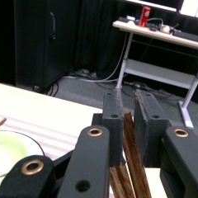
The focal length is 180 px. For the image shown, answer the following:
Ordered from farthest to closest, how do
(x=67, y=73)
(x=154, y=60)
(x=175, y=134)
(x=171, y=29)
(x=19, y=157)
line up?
(x=67, y=73)
(x=154, y=60)
(x=171, y=29)
(x=19, y=157)
(x=175, y=134)

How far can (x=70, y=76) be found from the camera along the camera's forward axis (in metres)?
2.15

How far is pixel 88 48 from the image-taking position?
7.021ft

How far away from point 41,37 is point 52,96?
54.4 cm

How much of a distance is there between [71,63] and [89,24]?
48.5 centimetres

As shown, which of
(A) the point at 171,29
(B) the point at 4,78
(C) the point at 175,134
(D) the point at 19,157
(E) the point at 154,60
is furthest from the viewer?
(E) the point at 154,60

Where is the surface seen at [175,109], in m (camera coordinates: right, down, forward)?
(0.819, 0.111, 1.862)

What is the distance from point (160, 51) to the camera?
188.2 cm

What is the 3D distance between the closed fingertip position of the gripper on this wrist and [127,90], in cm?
198.8

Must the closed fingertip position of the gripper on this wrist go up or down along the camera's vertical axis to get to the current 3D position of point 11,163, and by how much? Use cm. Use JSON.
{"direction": "down", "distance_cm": 9.8}

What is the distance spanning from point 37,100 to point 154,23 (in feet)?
5.21

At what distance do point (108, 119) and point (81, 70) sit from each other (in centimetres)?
227.2

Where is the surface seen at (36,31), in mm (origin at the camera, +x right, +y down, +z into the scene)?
(-484, -532, 1435)

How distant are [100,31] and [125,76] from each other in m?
0.59

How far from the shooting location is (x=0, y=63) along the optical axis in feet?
4.72

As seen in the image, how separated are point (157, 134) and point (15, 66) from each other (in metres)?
1.56

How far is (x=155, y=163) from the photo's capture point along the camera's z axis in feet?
0.27

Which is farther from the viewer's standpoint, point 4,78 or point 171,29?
point 4,78

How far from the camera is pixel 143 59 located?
6.490ft

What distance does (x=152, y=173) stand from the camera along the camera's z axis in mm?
359

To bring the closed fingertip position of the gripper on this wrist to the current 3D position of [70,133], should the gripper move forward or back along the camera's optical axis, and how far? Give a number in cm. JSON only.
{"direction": "forward", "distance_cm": 31.4}

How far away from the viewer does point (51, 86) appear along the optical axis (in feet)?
6.05

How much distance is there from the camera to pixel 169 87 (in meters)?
2.13

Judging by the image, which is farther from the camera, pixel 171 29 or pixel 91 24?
pixel 91 24

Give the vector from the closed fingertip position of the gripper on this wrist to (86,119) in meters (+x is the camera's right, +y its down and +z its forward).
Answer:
(-0.048, 0.047, 0.367)

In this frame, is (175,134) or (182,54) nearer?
(175,134)

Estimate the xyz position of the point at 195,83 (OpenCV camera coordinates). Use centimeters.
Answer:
(95.1, -15.9, 170.0)
